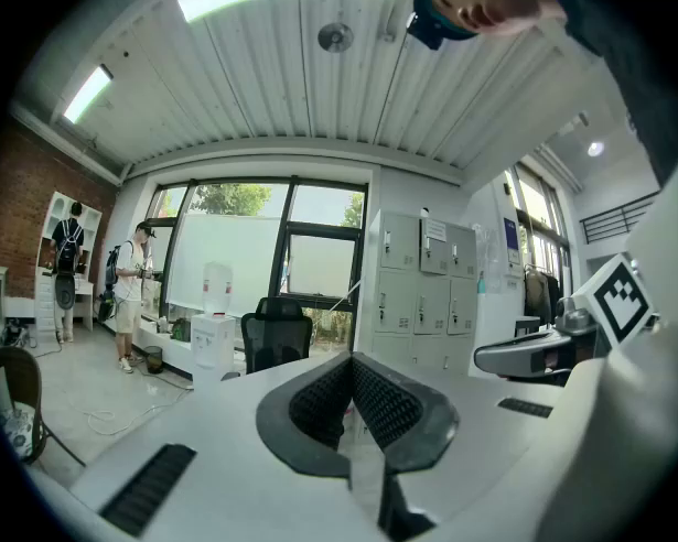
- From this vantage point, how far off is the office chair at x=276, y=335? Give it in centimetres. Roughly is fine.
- 109 centimetres
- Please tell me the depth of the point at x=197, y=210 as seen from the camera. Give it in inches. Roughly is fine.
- 74 inches
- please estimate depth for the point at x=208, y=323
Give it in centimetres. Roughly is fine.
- 113 centimetres
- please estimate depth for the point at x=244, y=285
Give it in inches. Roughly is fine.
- 69 inches
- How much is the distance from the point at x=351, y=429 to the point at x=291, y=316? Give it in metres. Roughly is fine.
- 1.06 metres
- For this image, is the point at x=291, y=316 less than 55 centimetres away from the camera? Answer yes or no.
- No
